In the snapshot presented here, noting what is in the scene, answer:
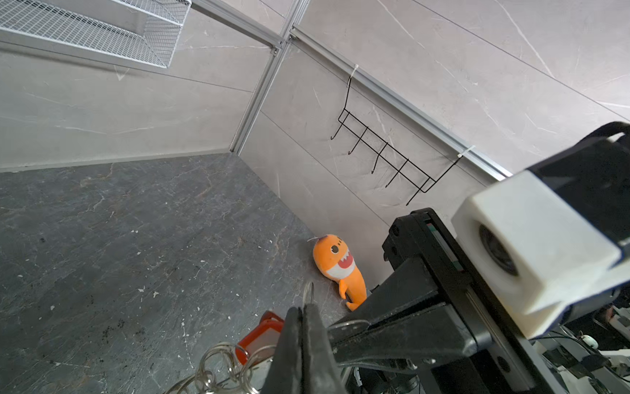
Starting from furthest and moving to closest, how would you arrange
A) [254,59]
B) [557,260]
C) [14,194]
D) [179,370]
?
[254,59]
[14,194]
[179,370]
[557,260]

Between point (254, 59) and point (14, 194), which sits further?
point (254, 59)

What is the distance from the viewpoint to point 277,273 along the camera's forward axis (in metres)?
0.64

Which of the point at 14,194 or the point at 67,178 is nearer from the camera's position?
the point at 14,194

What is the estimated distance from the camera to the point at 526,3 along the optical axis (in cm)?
55.1

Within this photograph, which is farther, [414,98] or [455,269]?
[414,98]

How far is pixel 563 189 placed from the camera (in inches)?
2.81

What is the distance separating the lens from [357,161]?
802mm

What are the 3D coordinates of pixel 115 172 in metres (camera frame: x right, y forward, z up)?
(-0.491, 0.573, 0.057)

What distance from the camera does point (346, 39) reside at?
736 millimetres

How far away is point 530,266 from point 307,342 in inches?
2.68

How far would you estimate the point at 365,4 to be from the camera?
0.69 metres

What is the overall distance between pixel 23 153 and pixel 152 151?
0.26 metres

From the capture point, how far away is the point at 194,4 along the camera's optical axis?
0.52 metres

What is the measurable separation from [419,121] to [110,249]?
0.77 meters

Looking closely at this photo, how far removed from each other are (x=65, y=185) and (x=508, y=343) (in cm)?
71.3

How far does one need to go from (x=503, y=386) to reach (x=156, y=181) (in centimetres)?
72.6

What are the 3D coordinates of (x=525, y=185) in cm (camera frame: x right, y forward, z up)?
(6.4, 7.7, 0.4)

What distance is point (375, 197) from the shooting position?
2.625ft

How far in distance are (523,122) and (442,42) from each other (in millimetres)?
271

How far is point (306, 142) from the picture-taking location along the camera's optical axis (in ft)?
2.86

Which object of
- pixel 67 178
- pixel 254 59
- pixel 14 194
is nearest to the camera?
pixel 14 194

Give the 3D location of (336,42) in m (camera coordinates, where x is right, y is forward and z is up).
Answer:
(0.068, 0.750, 0.456)
